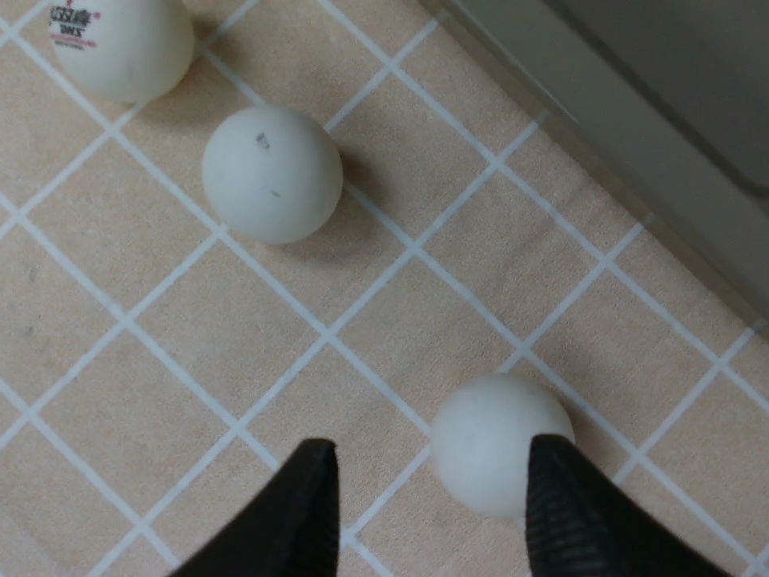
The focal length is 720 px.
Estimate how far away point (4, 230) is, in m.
0.228
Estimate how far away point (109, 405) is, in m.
0.221
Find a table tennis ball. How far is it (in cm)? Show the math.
Pixel: (500, 409)
Edge pixels: (455, 498), (535, 382)
Size in the image = √((535 − 455)² + (498 − 382)²) = 141 px
Actual size ≈ 3.8 cm
Depth = focal length × actual size ÷ size in the image = 720 × 3.8 ÷ 141 = 19.4 cm
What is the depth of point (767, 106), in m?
0.240
